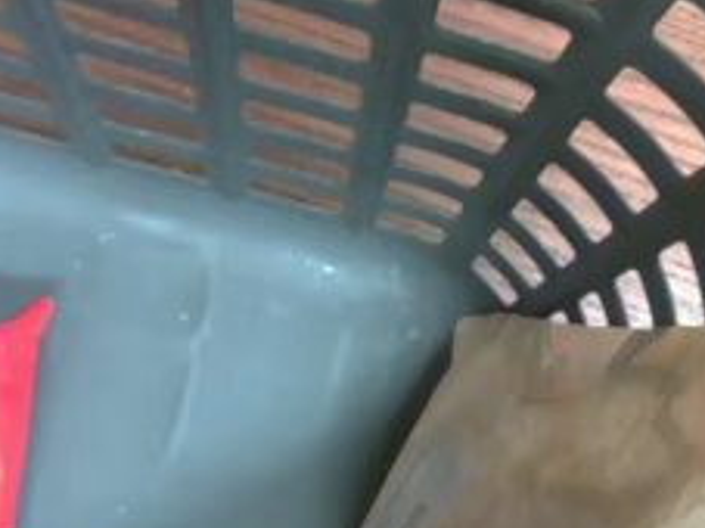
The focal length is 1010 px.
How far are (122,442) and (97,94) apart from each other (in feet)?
0.322

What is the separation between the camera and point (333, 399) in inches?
12.14

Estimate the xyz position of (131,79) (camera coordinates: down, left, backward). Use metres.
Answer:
(-0.041, 0.047, -0.252)

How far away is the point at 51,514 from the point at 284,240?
0.100m

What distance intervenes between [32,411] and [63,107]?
85 millimetres

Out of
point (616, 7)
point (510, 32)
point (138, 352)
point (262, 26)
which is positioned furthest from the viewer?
point (138, 352)

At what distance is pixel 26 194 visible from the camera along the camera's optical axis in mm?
315

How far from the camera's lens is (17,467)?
0.962 feet

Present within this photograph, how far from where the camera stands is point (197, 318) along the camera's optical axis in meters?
0.311

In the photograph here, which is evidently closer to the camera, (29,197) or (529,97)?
(529,97)

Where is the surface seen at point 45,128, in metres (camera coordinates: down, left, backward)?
(-0.034, 0.077, -0.295)

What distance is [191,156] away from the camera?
28.8cm

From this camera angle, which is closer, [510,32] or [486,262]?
[510,32]

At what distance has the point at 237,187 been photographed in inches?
11.84

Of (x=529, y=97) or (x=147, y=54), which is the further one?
(x=147, y=54)

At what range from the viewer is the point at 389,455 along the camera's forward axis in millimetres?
306

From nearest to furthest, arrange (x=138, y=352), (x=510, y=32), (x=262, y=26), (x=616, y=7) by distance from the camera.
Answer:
(x=616, y=7)
(x=510, y=32)
(x=262, y=26)
(x=138, y=352)

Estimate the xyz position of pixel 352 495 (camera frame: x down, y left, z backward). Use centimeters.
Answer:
(6.9, 0.0, -30.3)

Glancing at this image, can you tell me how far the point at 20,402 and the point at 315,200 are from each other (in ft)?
0.315

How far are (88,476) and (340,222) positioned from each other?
10.0 cm

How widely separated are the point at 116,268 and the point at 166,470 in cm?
5.9

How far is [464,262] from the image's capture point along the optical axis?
0.295 metres

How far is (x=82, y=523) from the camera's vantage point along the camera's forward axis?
0.299 m
